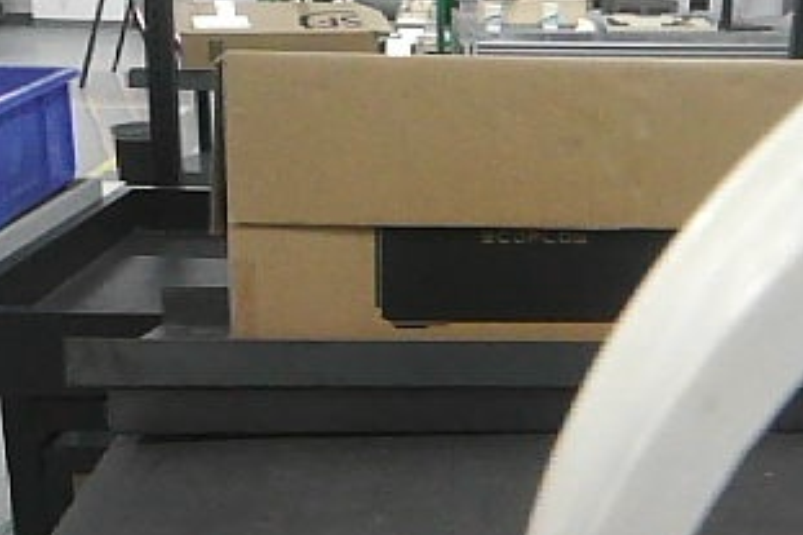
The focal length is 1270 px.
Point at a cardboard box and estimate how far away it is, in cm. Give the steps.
Location: (445, 197)
Opposite edges: (522, 338), (526, 61)
Size in pixels = √((526 - 522)² + (338 - 61)²) = 277 px
True size ≈ 21.2 cm
Distance from the camera = focal length · true size / size in pixels = 1270 · 21.2 / 277 = 97.2 cm
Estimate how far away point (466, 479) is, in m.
0.927
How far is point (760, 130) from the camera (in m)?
0.970
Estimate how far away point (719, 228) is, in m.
0.091
